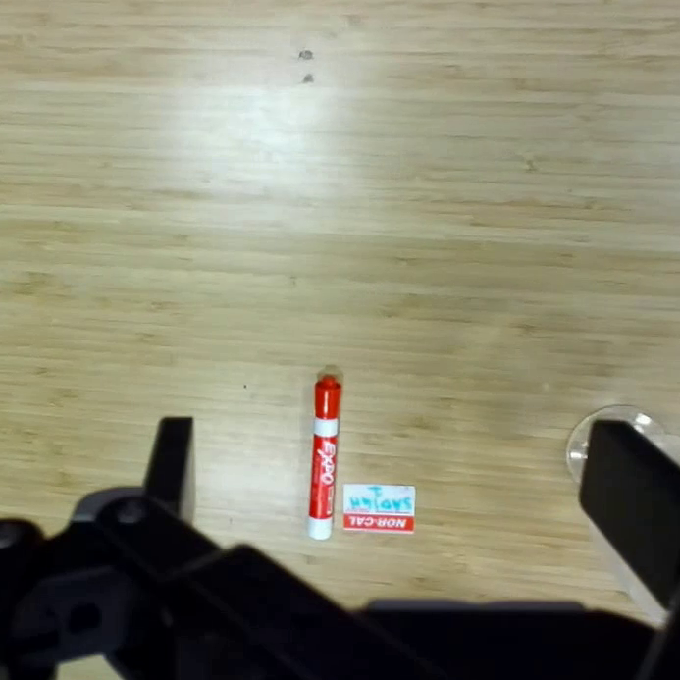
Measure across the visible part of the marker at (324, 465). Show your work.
Real size: about 12.4 cm
Edge pixels: (321, 539), (328, 371)
Apparent size = sqrt((328 - 321)^2 + (539 - 371)^2) = 168 px
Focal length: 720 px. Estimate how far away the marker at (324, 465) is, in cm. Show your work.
Distance = focal length * real size / apparent size = 720 * 12.4 / 168 = 53.1 cm
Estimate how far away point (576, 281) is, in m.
0.46
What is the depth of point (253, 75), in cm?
45.2
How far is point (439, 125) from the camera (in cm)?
44.2
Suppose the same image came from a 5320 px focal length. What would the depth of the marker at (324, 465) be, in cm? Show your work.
Distance = focal length * real size / apparent size = 5320 * 12.4 / 168 = 392.7 cm
